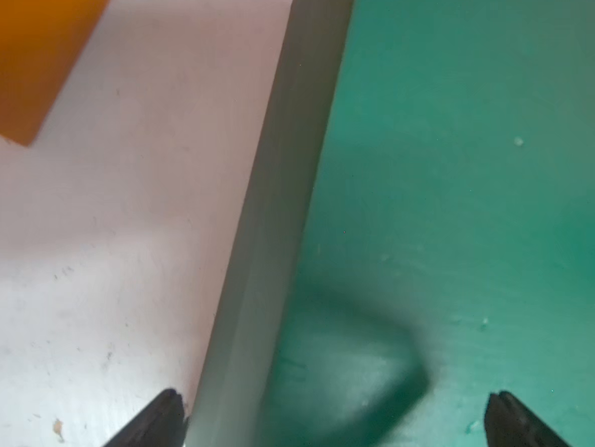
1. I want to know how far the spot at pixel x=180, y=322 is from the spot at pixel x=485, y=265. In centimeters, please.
15.3 centimeters
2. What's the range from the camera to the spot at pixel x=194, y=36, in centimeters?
19.0 centimeters
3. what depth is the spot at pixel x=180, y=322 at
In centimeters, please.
18.8 centimeters
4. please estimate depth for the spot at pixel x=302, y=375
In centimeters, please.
8.8 centimeters
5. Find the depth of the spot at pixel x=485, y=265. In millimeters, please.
109 millimeters
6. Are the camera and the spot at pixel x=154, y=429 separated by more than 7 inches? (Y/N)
N
